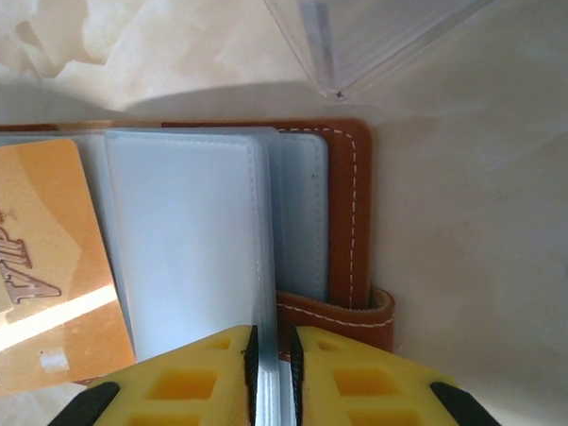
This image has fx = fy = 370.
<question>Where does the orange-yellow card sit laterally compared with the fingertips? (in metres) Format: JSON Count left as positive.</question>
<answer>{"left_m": 0.076}</answer>
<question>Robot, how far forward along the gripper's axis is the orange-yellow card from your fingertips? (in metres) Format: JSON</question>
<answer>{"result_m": 0.030}</answer>
